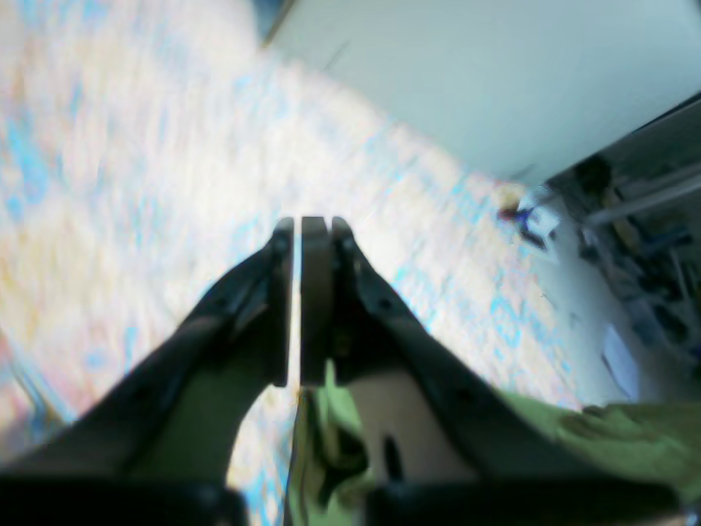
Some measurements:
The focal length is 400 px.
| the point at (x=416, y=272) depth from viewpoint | 59.8 centimetres |
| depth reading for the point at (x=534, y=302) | 83.1 centimetres |
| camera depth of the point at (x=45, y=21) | 37.2 centimetres |
